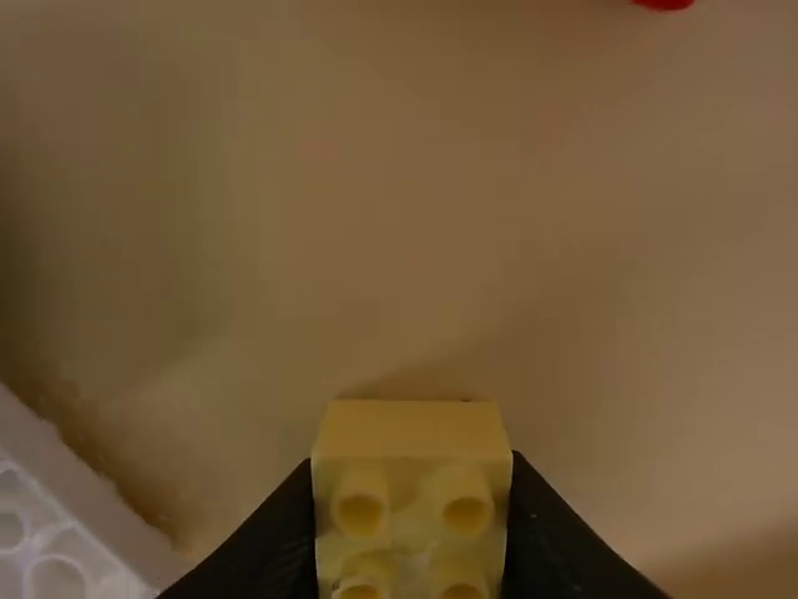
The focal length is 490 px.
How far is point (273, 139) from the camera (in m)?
0.083
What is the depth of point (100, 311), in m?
0.092
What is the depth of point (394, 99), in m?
0.081
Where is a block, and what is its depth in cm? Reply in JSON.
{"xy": [412, 474], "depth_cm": 7.7}
